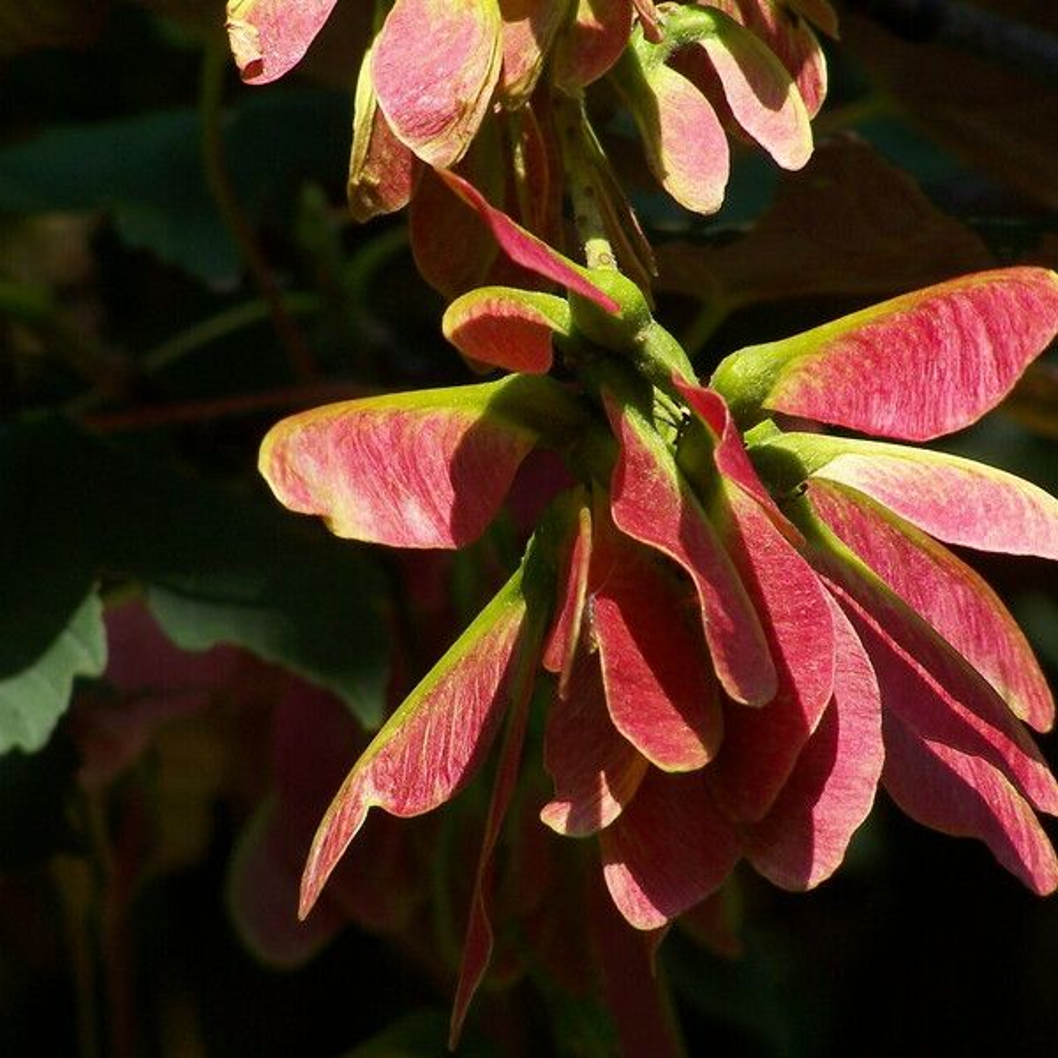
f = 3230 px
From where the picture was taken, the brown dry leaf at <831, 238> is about 323 millimeters away.
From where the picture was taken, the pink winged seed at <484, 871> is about 227 millimeters away.
